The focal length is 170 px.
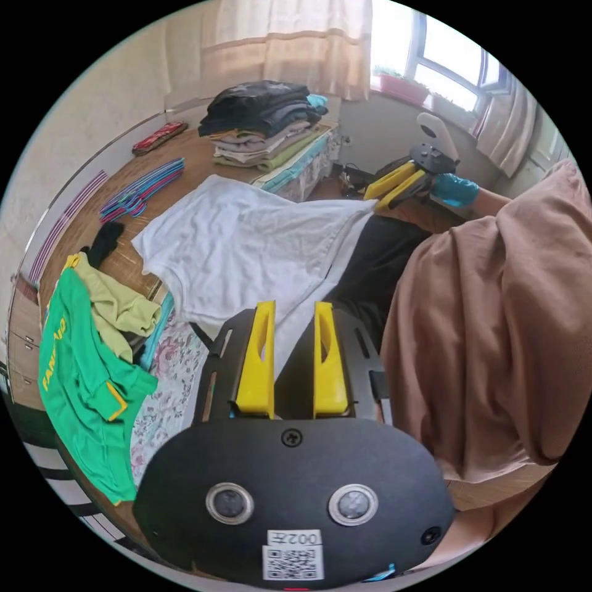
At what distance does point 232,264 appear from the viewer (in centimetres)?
32.3

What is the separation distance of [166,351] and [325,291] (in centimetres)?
41.8

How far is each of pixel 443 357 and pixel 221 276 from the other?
1.164 feet

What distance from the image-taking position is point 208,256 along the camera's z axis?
33.9cm

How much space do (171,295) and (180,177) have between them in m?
0.673

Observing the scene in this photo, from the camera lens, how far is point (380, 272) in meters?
0.241

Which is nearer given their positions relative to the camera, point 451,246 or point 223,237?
point 451,246

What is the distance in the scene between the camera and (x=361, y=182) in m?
1.402

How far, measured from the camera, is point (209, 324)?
0.846ft

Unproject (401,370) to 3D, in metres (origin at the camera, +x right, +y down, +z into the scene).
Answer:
(0.112, 0.076, 0.162)

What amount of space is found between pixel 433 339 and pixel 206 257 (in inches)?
16.20

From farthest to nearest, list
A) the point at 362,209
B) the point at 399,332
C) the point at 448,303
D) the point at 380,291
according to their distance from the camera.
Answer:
1. the point at 362,209
2. the point at 380,291
3. the point at 399,332
4. the point at 448,303

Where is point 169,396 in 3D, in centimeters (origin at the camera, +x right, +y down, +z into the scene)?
(-38.6, 28.6, 39.2)

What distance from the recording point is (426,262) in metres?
0.191

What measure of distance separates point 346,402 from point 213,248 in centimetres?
38.8

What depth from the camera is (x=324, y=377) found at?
72 mm

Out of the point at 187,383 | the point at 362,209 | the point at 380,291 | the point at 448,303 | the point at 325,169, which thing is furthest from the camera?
the point at 325,169

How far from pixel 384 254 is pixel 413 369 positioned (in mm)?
174

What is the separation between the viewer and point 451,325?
0.135m

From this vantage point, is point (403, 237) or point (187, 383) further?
point (187, 383)

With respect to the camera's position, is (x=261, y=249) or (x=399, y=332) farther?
(x=261, y=249)

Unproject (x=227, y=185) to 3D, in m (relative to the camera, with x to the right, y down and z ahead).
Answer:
(-0.235, -0.387, 0.480)

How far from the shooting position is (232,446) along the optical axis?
4.2cm
